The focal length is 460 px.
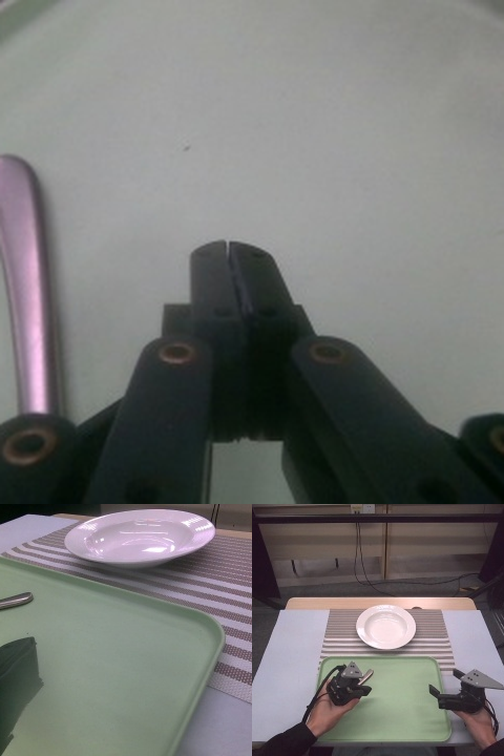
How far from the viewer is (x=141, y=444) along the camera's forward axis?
0.052 m

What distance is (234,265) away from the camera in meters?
0.091

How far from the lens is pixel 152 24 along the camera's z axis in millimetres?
193

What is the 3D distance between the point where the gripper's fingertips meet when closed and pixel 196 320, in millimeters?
37

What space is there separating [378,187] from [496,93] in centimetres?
8.8

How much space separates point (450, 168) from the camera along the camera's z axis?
0.195m

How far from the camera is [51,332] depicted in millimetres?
126

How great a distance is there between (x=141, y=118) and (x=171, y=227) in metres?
0.048

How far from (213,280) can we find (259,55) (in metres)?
0.146

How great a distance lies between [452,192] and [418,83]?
58 millimetres

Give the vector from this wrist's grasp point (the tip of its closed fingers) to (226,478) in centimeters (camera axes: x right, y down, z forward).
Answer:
(0.0, 5.5, 1.1)

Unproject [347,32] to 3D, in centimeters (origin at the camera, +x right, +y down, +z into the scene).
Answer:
(4.4, -10.2, 22.0)

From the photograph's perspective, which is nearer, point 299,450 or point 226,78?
point 299,450

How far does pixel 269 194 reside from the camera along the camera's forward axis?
0.553 feet

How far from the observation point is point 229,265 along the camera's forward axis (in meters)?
0.091

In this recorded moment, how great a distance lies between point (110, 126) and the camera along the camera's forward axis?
0.539 ft

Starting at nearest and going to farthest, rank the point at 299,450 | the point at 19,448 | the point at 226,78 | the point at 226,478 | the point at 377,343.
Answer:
the point at 19,448 < the point at 299,450 < the point at 226,478 < the point at 377,343 < the point at 226,78

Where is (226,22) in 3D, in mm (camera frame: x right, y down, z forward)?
(-12, -104, 204)

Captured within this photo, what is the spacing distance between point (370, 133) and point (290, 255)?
69 mm

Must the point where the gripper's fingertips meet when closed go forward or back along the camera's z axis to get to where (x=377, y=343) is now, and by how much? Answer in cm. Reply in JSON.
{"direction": "forward", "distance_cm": 4.0}

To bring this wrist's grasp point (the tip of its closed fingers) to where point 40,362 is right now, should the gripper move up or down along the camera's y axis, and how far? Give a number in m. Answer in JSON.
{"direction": "down", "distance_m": 0.025}

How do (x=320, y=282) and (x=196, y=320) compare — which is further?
(x=320, y=282)

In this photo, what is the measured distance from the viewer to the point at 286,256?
15.9cm

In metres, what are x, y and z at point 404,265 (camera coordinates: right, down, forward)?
(0.052, 0.005, 0.169)

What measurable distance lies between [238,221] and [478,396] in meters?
0.093

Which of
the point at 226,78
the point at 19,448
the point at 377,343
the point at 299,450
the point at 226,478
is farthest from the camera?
the point at 226,78

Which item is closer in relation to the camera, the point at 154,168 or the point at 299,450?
the point at 299,450
